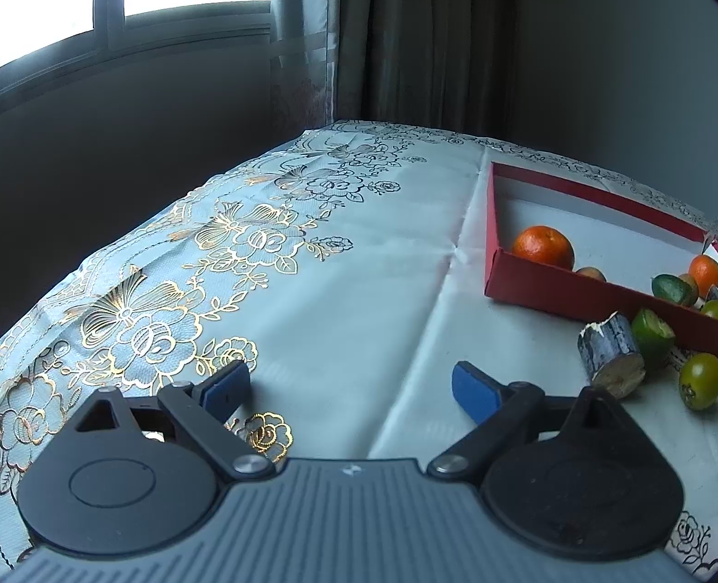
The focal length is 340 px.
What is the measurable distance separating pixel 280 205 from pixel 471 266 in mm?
177

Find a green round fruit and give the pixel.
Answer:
(700, 386)

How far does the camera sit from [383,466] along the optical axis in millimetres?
63

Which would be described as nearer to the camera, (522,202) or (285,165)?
(522,202)

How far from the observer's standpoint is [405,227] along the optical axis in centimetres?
27.1

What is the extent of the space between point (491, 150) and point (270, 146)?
49.6 centimetres

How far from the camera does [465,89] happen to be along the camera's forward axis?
828mm

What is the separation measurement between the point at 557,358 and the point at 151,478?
19.1 cm

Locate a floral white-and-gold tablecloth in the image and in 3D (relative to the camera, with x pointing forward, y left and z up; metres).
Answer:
[251, 277], at (0.217, 0.071, 0.009)

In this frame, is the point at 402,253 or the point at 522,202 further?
the point at 522,202

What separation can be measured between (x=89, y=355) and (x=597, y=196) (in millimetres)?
461

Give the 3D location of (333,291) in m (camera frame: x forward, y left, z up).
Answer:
(0.208, 0.015, 0.000)

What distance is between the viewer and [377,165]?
38.9cm

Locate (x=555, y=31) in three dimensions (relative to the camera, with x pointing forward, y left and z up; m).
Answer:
(0.791, -0.705, 0.911)

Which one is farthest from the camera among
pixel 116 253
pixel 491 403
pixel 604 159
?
pixel 604 159

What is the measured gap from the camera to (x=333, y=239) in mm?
256

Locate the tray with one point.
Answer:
(562, 292)

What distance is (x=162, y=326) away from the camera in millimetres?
177

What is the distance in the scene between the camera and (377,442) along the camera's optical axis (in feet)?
0.432

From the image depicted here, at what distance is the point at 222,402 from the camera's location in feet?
0.363
